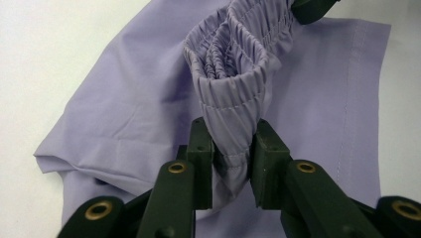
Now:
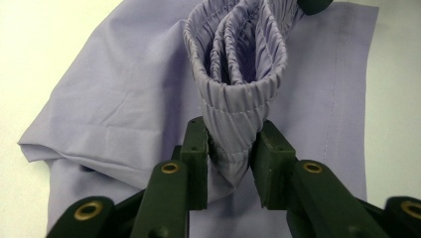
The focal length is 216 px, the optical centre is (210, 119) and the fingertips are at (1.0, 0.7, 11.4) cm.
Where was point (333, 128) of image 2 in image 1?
[345, 145]
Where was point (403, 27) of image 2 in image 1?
[416, 44]
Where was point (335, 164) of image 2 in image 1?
[348, 182]
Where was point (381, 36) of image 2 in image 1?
[394, 52]
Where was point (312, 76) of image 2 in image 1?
[323, 93]
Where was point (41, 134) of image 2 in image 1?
[55, 146]
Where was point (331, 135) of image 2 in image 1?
[343, 152]
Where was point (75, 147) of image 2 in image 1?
[87, 159]
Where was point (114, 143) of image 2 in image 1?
[125, 155]
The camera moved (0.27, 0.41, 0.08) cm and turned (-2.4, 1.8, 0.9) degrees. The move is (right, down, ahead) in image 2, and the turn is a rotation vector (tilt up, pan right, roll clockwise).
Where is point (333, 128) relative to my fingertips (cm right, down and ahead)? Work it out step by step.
In image 1: (345, 145)
Lens distortion: small
Without the rotation = (345, 145) rotated by (2.4, -1.8, -0.9) degrees = (336, 133)
Disparity in y = 133 - 128 = 5 px, too small to triangulate
Depth ≈ 13.7 cm
Right of the camera = (x - centre x) * depth / focal length = (333 - 210) * 13.7 / 216 = 7.8 cm
Down from the camera = (y - centre y) * depth / focal length = (128 - 119) * 13.7 / 216 = 0.6 cm
Offset = (right, down, depth) - fingertips = (7.8, 0.6, 13.7) - (1.0, 0.7, 11.4) = (6.8, -0.1, 2.3) cm
Would the fingertips close on that exact spot? no
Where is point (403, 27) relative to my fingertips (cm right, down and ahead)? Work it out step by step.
In image 1: (416, 44)
Lens distortion: small
Without the rotation = (416, 44) rotated by (2.4, -1.8, -0.9) degrees = (405, 33)
Disparity in y = 33 - 27 = 6 px, too small to triangulate
Depth ≈ 17.0 cm
Right of the camera ≈ 15.4 cm
Down from the camera ≈ -7.3 cm
Offset = (right, down, depth) - fingertips = (15.4, -7.3, 17.0) - (1.0, 0.7, 11.4) = (14.4, -8.0, 5.6) cm
Would the fingertips close on that exact spot? no
